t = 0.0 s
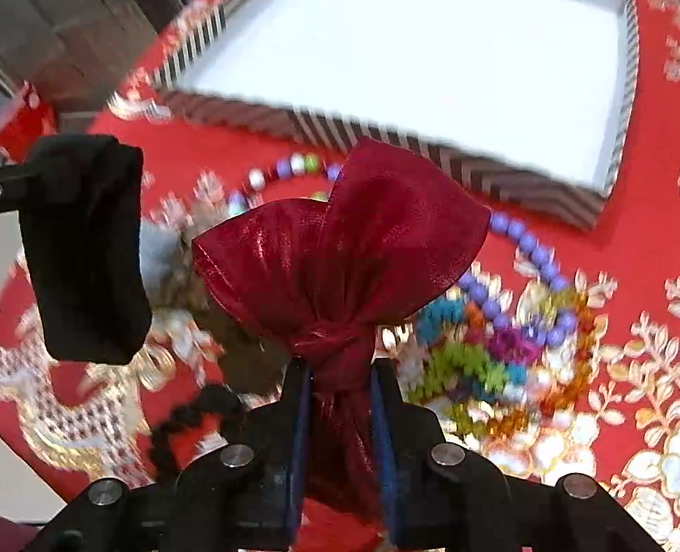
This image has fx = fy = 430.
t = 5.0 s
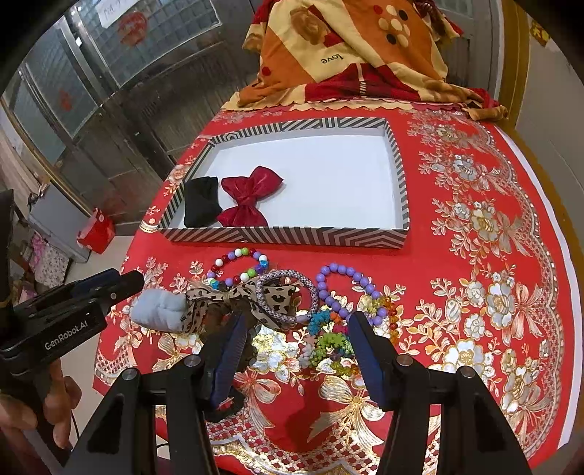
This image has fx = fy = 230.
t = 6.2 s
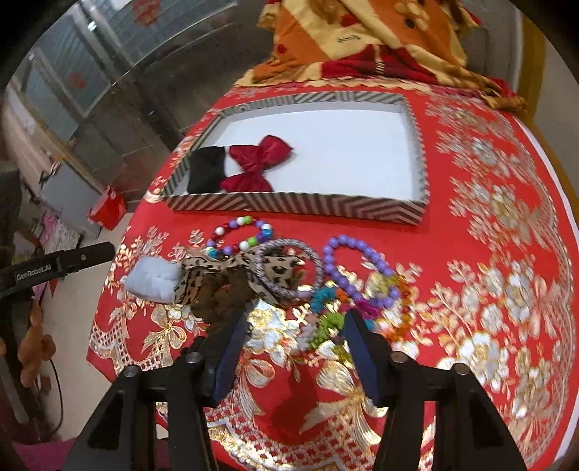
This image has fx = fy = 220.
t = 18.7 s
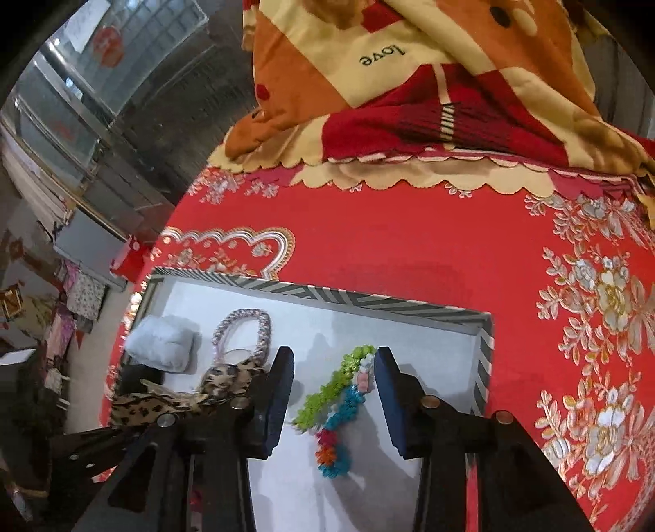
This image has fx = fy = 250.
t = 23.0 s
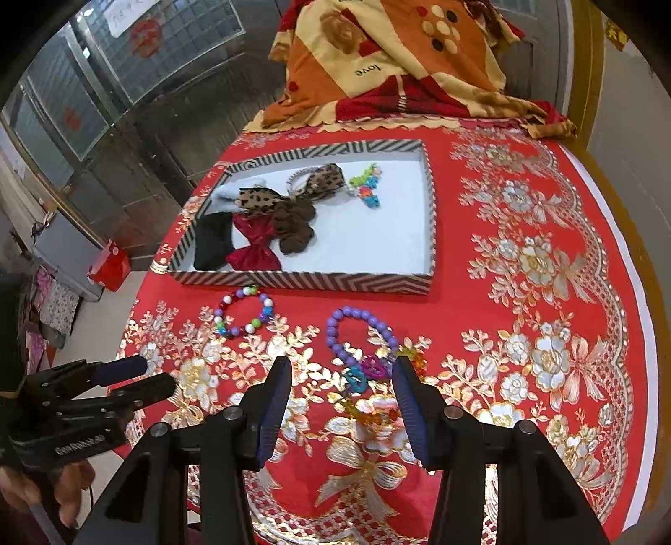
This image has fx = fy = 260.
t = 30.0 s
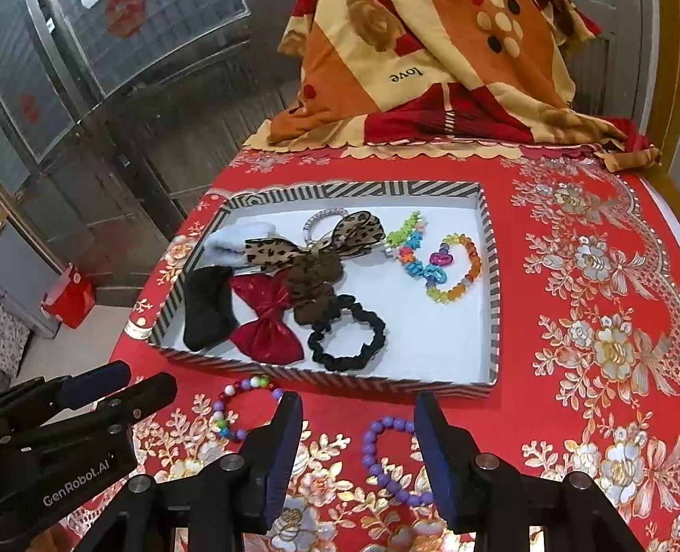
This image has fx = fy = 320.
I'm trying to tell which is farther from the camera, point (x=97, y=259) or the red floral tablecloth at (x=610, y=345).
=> point (x=97, y=259)
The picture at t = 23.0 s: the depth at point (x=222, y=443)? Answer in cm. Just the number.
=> 6.2
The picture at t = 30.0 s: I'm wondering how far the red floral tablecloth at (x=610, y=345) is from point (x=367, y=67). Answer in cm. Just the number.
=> 56.3
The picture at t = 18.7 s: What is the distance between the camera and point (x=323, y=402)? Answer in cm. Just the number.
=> 14.5
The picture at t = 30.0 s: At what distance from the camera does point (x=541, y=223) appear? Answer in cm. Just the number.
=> 31.3
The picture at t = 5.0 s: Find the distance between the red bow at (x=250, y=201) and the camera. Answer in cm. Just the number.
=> 28.4
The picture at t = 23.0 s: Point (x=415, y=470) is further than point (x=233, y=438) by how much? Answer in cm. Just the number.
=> 9.9
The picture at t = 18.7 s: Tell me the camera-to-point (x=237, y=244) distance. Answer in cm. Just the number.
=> 25.8
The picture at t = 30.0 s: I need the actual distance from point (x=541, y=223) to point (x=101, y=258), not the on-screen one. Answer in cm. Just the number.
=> 216.3
